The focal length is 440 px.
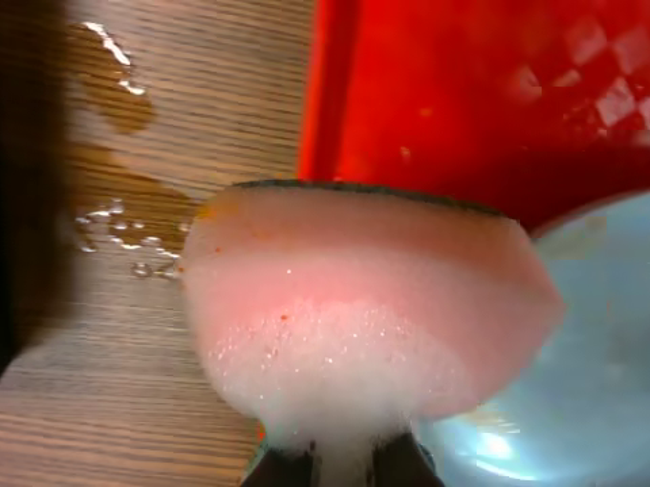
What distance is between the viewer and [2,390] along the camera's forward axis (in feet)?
0.649

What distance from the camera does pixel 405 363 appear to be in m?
0.070

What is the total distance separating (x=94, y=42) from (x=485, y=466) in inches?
9.00

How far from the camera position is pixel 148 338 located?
0.617ft

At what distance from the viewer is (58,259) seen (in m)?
0.173

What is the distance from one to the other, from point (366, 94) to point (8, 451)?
0.229 metres

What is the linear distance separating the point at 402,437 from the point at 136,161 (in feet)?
0.437

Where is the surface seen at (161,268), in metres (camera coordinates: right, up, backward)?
(-0.063, -0.010, -0.175)

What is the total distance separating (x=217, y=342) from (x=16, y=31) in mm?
133

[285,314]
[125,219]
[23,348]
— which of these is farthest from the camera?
[23,348]

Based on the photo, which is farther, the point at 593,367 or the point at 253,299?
the point at 593,367

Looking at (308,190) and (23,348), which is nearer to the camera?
(308,190)

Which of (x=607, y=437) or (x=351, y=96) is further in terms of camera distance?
(x=607, y=437)

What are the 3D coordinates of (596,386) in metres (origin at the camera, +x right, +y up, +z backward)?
(0.120, -0.063, -0.187)

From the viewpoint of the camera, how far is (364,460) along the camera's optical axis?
6.7 centimetres

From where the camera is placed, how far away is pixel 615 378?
0.608 ft

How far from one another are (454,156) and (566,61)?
4.8 centimetres

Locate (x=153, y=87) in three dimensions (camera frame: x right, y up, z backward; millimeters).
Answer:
(-57, 52, -148)

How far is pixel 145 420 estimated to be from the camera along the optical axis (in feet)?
0.675

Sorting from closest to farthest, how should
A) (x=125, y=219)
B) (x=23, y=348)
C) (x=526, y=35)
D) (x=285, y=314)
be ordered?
(x=285, y=314) → (x=526, y=35) → (x=125, y=219) → (x=23, y=348)

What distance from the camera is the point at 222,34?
14.2 cm

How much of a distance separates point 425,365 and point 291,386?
2.2 centimetres

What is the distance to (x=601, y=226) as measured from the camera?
154 millimetres
